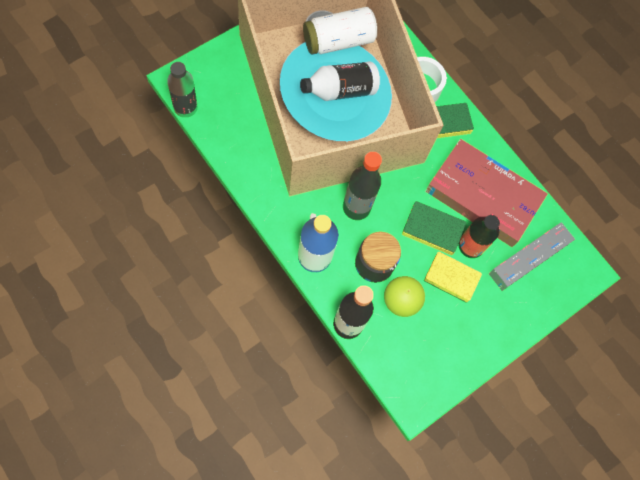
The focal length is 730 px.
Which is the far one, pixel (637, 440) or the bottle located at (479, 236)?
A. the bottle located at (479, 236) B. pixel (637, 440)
B
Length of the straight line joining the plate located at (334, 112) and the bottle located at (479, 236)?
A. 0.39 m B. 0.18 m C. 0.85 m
A
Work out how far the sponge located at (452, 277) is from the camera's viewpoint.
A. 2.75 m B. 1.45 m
B
